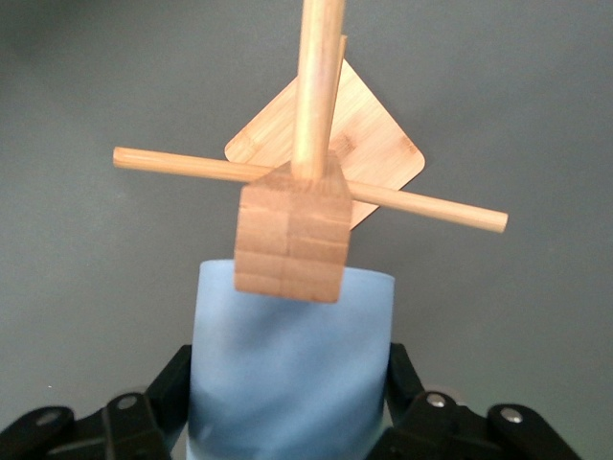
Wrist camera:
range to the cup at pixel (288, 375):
11 cm
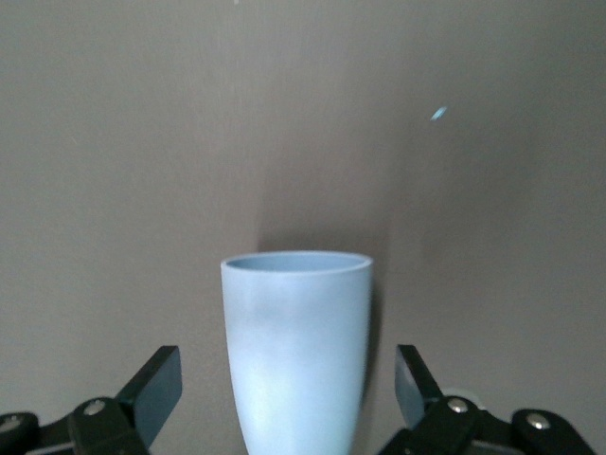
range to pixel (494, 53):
24 cm
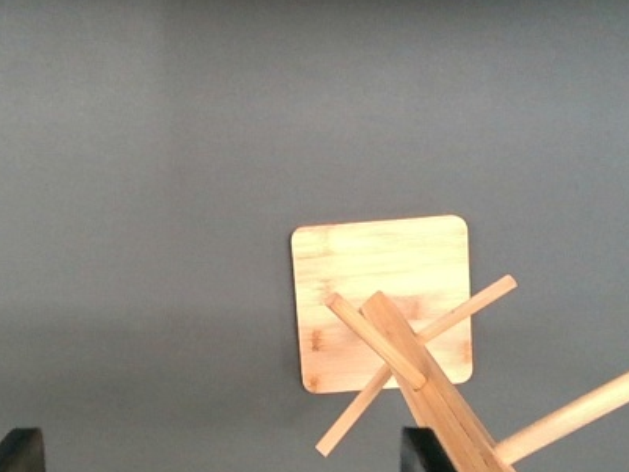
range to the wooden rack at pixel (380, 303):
55 cm
